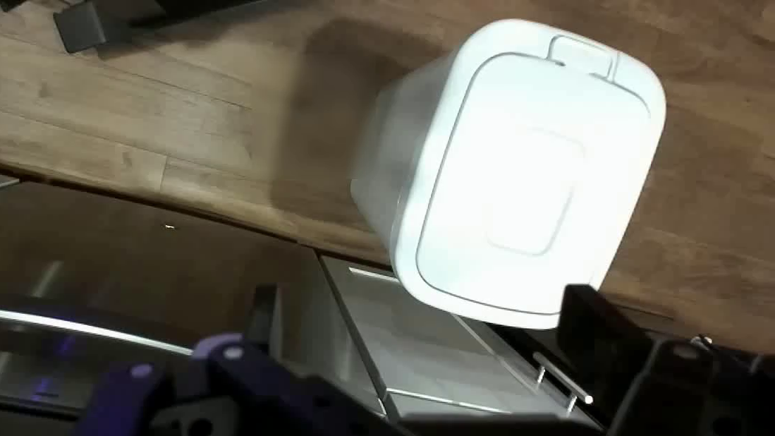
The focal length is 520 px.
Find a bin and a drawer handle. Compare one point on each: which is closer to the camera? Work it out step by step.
Bin: at (528, 184), depth ≈ 67.2 cm
Drawer handle: at (563, 379), depth ≈ 74.8 cm
Comparison: 67.2 < 74.8
Answer: bin
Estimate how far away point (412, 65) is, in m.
1.185
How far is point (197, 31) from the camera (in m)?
1.107
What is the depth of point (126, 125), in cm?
113.4
